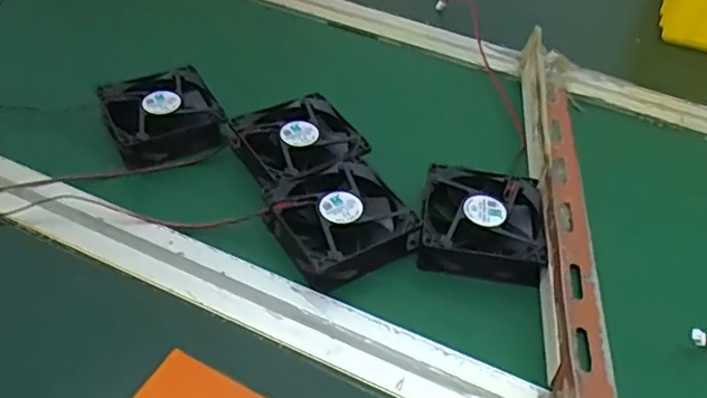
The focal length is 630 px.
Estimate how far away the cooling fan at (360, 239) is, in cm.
42.1
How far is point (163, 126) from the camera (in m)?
0.474
